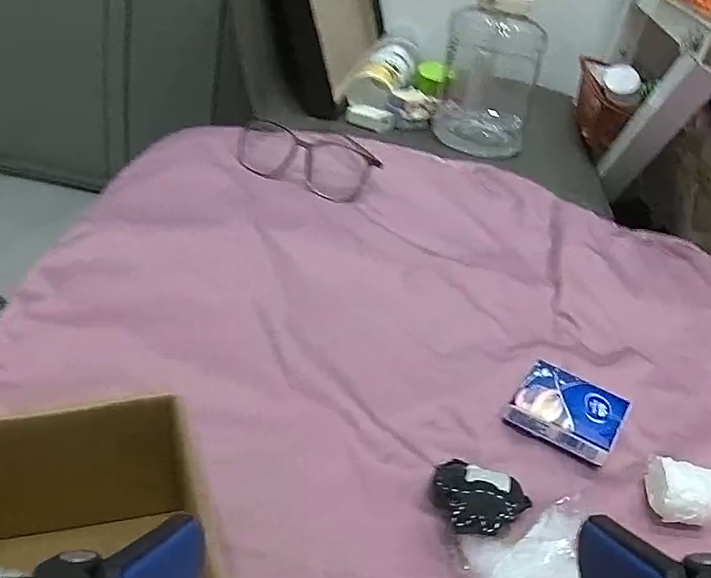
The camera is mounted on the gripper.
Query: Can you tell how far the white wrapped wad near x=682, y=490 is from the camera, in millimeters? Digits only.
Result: 317
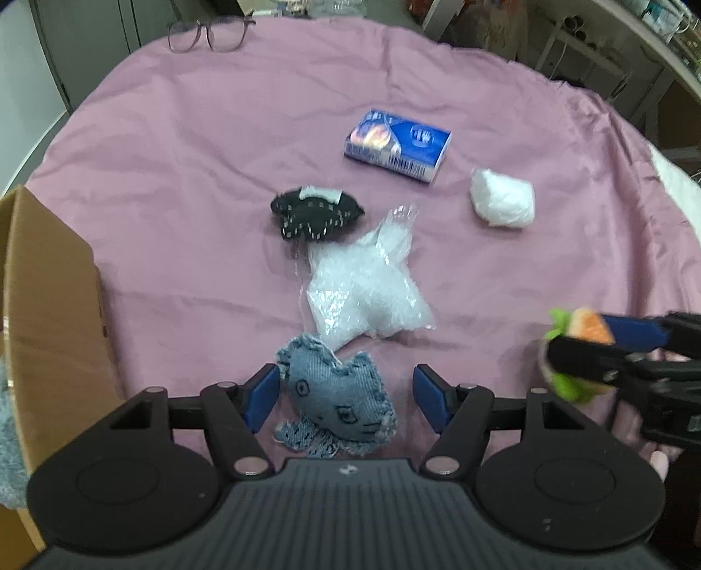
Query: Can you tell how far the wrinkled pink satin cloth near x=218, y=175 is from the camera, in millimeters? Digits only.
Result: 216
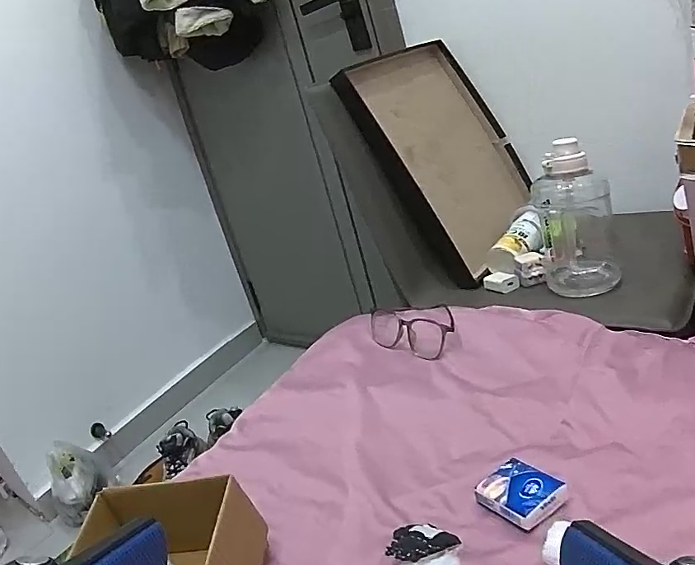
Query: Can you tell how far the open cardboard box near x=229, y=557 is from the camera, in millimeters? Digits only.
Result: 457
